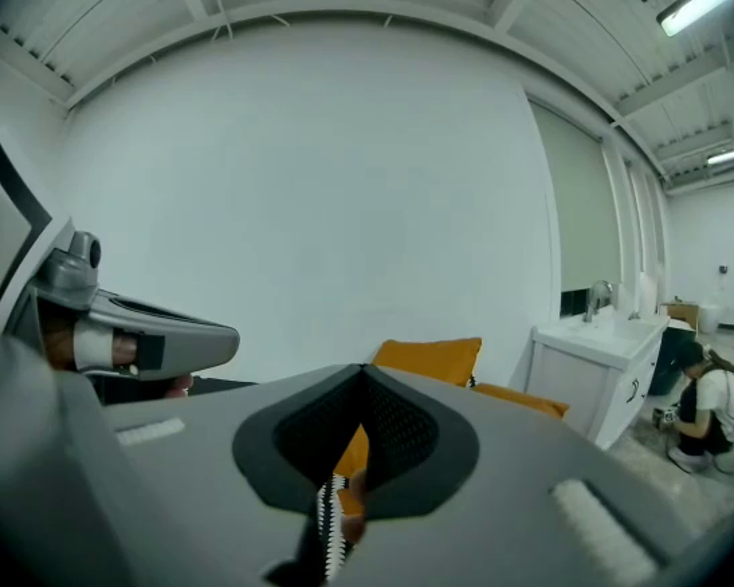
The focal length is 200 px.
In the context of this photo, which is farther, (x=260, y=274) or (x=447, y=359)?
(x=260, y=274)

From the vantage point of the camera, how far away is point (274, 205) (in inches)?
28.47

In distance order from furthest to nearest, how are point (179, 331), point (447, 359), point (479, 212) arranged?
point (479, 212)
point (447, 359)
point (179, 331)

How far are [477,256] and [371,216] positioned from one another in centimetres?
50.1

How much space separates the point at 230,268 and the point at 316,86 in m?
0.95

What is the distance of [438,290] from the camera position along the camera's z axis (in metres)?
0.82

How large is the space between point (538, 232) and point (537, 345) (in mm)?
588

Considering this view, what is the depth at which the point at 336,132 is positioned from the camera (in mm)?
710

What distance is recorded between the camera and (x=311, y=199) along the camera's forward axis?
0.74 m

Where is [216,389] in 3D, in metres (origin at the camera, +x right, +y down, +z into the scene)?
(-0.619, 0.416, 0.705)

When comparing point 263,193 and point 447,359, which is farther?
point 263,193

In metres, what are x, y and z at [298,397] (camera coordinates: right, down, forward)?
(-0.027, 0.042, 0.076)

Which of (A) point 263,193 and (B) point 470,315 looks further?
(B) point 470,315

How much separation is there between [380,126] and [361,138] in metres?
0.11

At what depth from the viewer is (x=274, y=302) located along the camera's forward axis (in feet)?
2.50

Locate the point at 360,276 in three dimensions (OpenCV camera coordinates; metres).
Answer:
(-0.026, -0.065, 0.788)

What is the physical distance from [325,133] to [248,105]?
45.1cm

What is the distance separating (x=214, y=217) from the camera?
0.70 metres

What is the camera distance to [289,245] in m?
0.75

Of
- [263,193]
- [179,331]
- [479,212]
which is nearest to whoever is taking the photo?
[179,331]

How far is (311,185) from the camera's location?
2.392ft

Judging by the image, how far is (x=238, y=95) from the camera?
0.63 meters

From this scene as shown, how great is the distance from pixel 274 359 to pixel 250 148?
0.92 m
